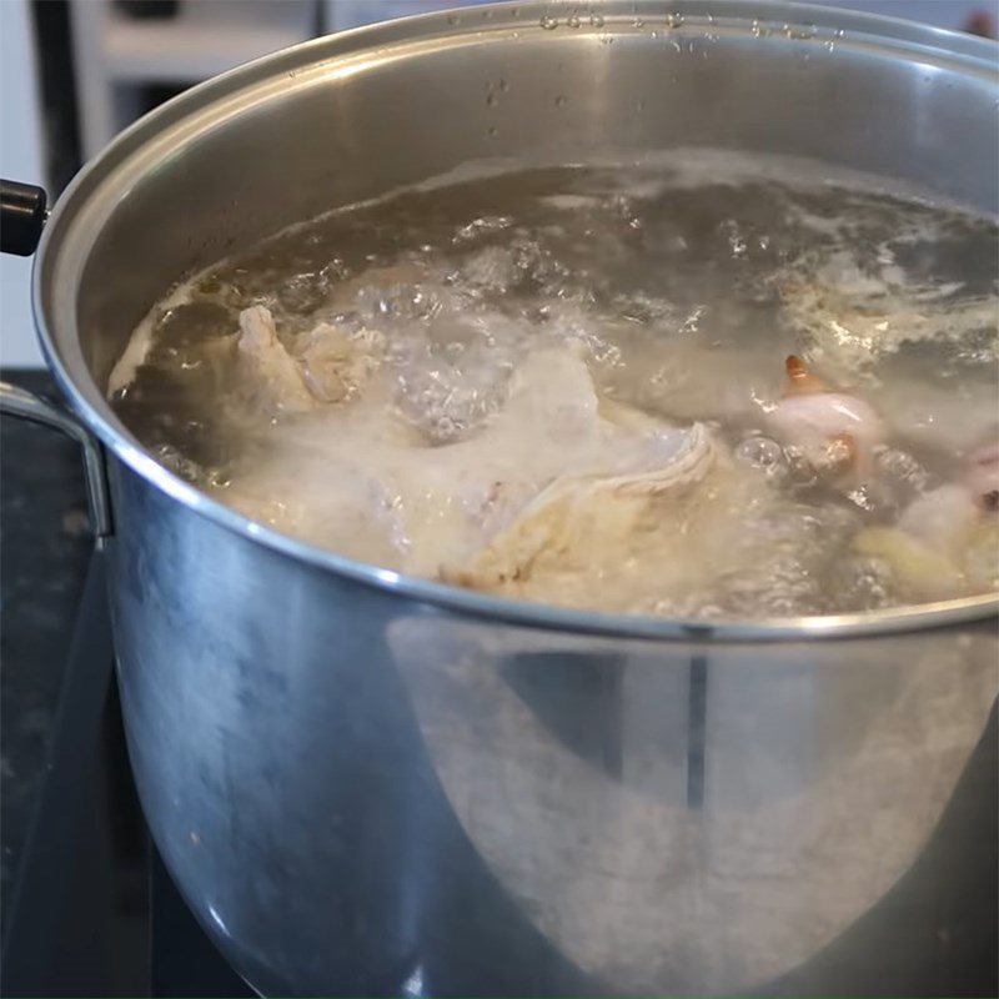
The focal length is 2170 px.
<question>What is the depth value of the pale cooked meat at x=452, y=475? Round it. Tell me briefly.</question>
<answer>Maybe 0.66m.</answer>
